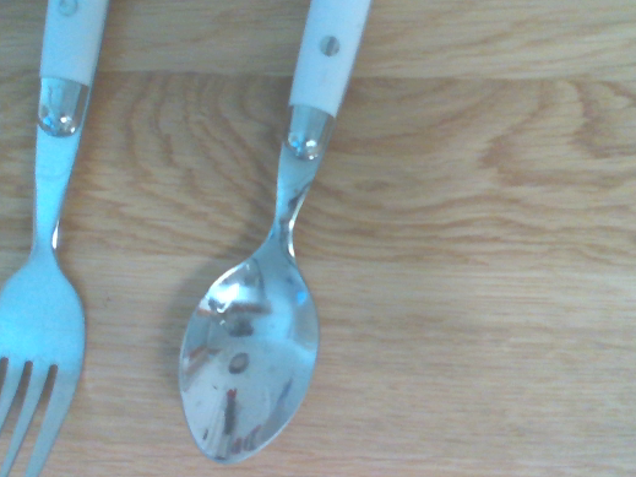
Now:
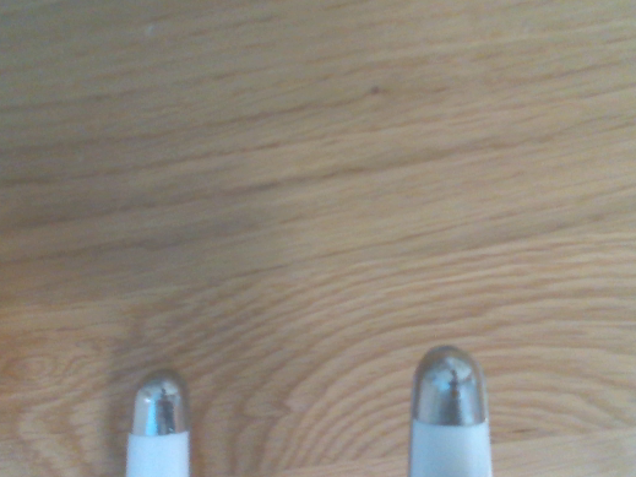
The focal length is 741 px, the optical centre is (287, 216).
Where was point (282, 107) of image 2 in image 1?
out of view
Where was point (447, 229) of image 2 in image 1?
out of view
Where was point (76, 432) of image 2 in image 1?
out of view
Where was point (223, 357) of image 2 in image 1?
out of view
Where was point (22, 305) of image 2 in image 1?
out of view
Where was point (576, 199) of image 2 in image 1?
out of view
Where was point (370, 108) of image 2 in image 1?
out of view
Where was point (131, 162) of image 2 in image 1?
out of view
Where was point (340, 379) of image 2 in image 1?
out of view
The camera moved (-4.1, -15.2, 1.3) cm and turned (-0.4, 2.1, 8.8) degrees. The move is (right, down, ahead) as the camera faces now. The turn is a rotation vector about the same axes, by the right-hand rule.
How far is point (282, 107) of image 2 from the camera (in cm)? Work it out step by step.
Same point in image 1: out of view, so can't triangulate
Depth by eye ≈ 19.0 cm
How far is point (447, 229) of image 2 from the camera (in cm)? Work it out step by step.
Same point in image 1: out of view, so can't triangulate
Depth by eye ≈ 19.1 cm
